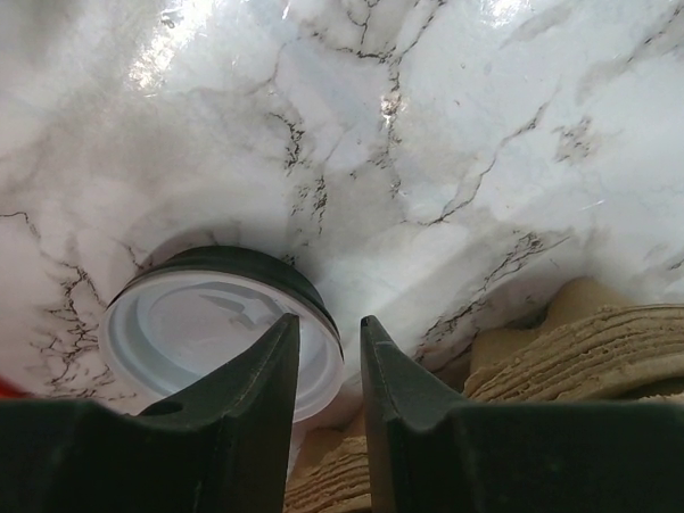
lens-to-point at 431,88 distance: 0.14 m.
lens-to-point at 235,333 distance: 0.18 m.
lens-to-point at 308,66 distance: 0.13 m.
lens-to-point at 571,195 distance: 0.16 m.
lens-to-point at 63,390 distance: 0.22 m.
lens-to-point at 204,138 distance: 0.15 m.
